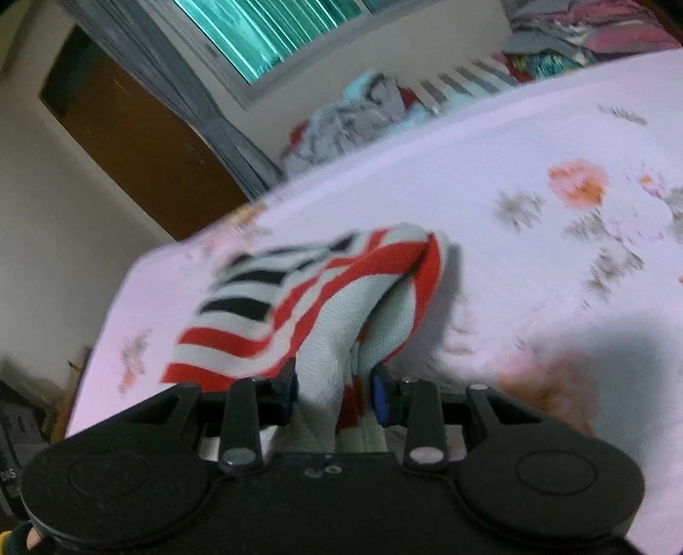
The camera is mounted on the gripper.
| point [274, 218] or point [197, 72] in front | point [274, 218] |
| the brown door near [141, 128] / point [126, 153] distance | 0.9 feet |
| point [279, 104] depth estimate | 5.1 feet |
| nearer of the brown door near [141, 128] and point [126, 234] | the brown door near [141, 128] |
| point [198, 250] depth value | 1.7 feet |
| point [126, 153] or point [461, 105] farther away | point [126, 153] |
